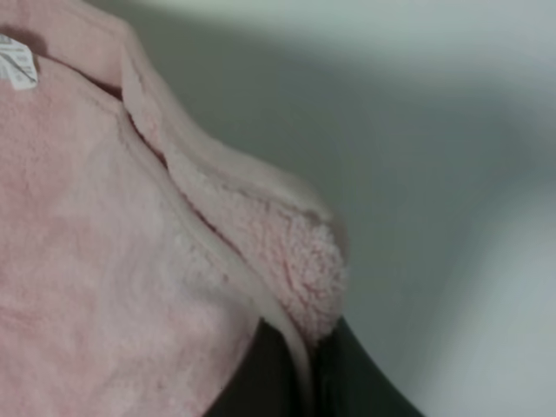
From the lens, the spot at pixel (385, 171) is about 29 cm away.
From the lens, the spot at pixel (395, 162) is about 29 cm away.
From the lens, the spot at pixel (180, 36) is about 27 cm away.
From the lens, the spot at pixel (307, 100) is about 28 cm away.
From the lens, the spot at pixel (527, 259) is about 30 cm away.
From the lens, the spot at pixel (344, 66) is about 28 cm away.
